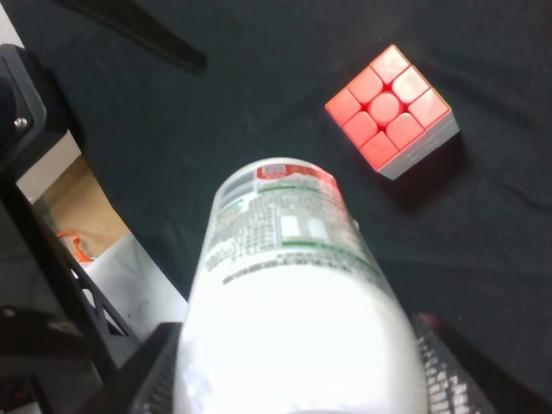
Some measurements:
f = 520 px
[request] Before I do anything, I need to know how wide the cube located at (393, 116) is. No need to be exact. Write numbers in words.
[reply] six centimetres
